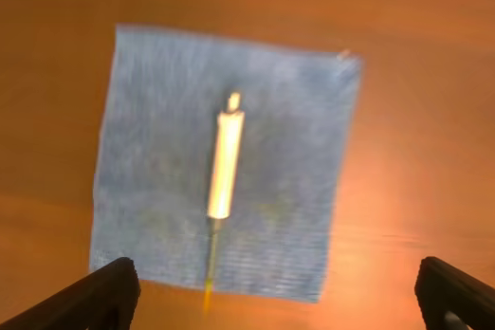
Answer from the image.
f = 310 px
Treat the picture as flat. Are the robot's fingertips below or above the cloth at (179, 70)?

below

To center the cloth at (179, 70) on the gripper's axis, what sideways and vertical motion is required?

12.9 cm left, then 0.8 cm up

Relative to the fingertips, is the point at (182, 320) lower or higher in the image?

lower

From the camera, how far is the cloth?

37.4 cm

